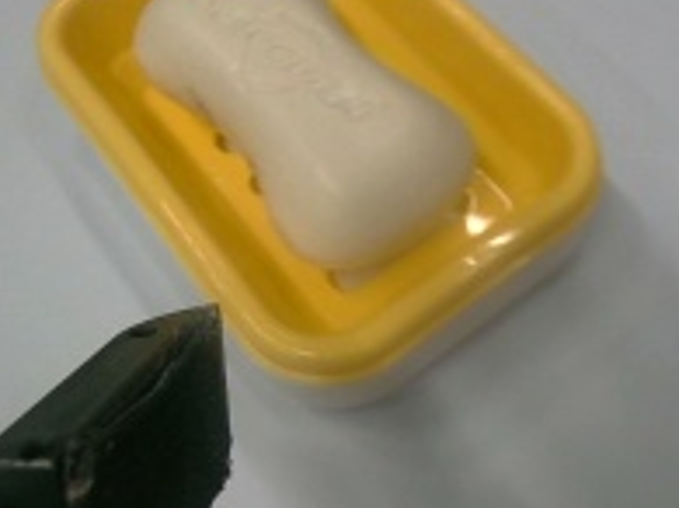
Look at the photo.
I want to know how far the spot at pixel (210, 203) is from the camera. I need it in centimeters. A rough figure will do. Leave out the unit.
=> 20
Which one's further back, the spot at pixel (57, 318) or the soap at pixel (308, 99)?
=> spot at pixel (57, 318)
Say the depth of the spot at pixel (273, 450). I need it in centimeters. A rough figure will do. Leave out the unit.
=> 18
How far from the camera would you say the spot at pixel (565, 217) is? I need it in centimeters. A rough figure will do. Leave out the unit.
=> 16
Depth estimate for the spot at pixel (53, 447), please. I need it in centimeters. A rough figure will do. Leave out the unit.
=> 7
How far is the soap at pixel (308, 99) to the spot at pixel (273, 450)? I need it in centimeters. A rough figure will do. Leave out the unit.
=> 8
